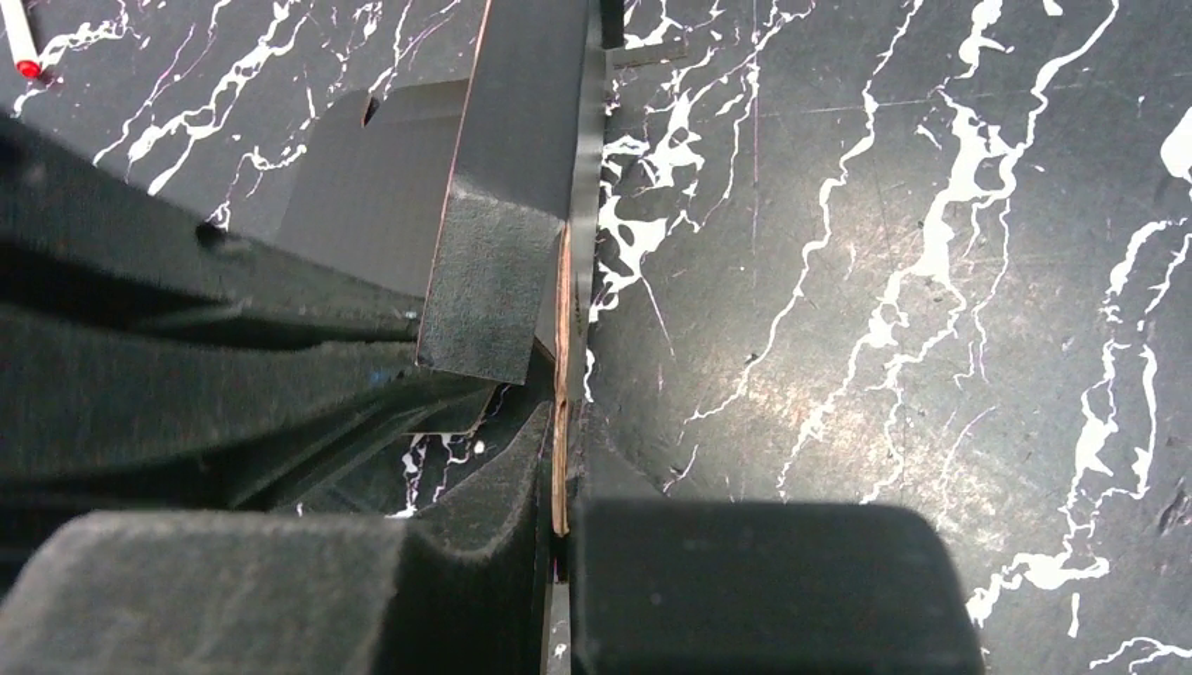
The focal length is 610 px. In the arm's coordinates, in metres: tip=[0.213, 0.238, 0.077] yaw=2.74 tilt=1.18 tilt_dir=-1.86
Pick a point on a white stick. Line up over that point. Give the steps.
White stick: at (31, 71)
Going straight down, the gripper lands at: (564, 415)
Offset right in the picture ≈ -0.326 m
Offset up in the picture ≈ 0.218 m
Picture right, in the arm's axes = (cos(yaw), sin(yaw)) = (cos(2.74), sin(2.74)) = (-0.920, 0.391)
Picture up, in the arm's axes = (-sin(yaw), cos(yaw)) = (-0.391, -0.920)
Move = offset right · picture right + offset up · picture up = -0.326 · (-0.920, 0.391) + 0.218 · (-0.391, -0.920) = (0.215, -0.328) m
New position = tip + move = (0.213, 0.238) + (0.215, -0.328) = (0.428, -0.090) m
Length of the move = √(0.215² + (-0.328)²) = 0.392 m
Lined up before moving (within 0.02 m)? 0.392 ≥ 0.02, so no
